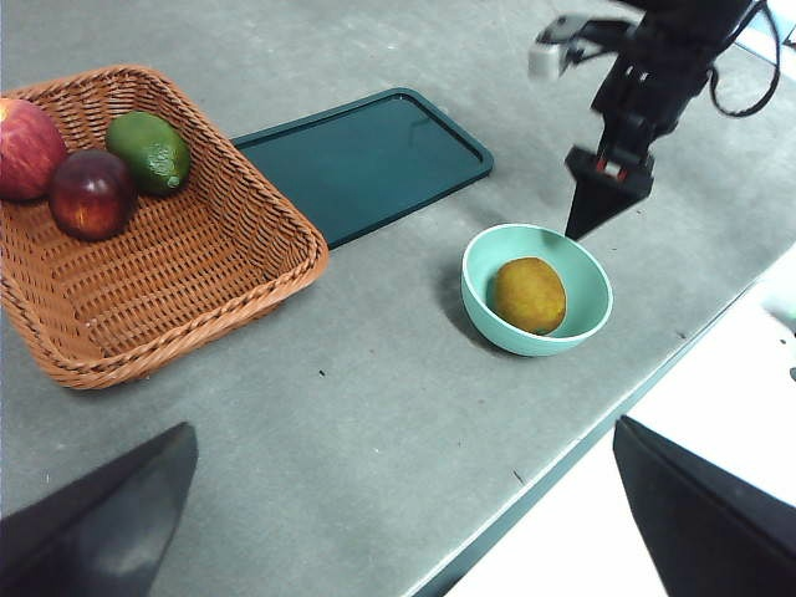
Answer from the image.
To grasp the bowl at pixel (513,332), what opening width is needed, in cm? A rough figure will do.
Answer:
12
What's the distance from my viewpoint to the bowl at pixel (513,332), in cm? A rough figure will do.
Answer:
42
